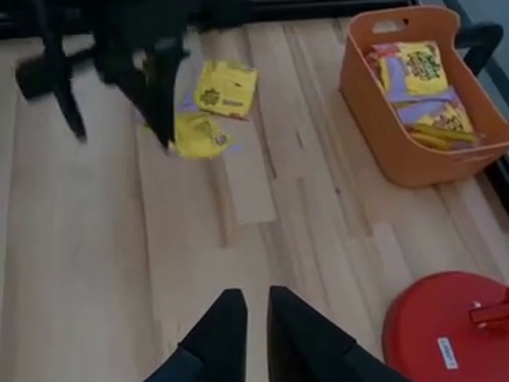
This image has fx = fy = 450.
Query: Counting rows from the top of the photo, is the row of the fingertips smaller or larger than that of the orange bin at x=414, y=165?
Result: The row number is larger for the fingertips.
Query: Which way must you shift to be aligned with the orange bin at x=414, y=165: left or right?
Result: Right, judging by the image.
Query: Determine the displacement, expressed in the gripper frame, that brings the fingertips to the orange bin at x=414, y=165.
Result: Shift 20.2 cm to the right, 4.0 cm down and 34.7 cm forward.
